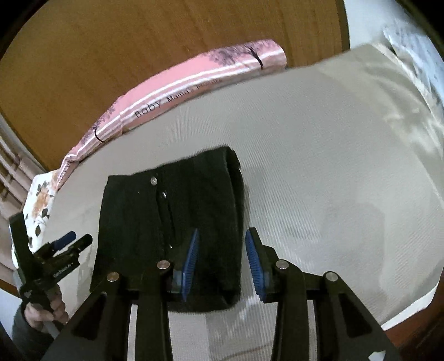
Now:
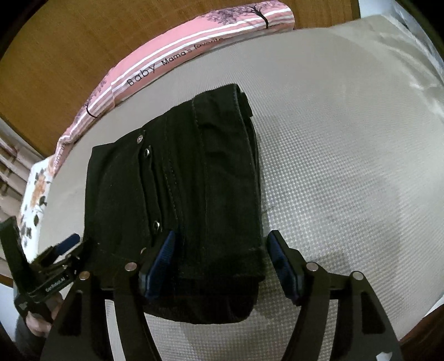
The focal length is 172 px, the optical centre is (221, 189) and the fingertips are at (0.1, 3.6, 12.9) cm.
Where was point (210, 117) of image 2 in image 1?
[206, 172]
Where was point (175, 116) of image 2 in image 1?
[181, 167]
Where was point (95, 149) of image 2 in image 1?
[111, 178]
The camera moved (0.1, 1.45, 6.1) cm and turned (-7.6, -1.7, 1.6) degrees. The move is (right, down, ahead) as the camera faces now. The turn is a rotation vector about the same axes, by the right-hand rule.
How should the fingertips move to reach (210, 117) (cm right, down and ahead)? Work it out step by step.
Match in image 1: (206, 172)
Lens distortion: too large to triangulate
Depth by eye ≈ 12.7 cm
Right of the camera ≈ -0.8 cm
Down from the camera ≈ -5.7 cm
From the fingertips = (right, down, depth) - fingertips = (-0.8, -5.7, 12.7) - (0.1, 3.6, 12.9) = (-0.9, -9.3, -0.2) cm
Between the fingers? no
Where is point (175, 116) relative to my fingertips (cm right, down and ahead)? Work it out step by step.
Match in image 1: (181, 167)
Lens distortion: too large to triangulate
Depth by eye ≈ 14.4 cm
Right of the camera ≈ -4.2 cm
Down from the camera ≈ -6.7 cm
From the fingertips = (right, down, depth) - fingertips = (-4.2, -6.7, 14.4) - (0.1, 3.6, 12.9) = (-4.3, -10.3, 1.5) cm
Between the fingers? no
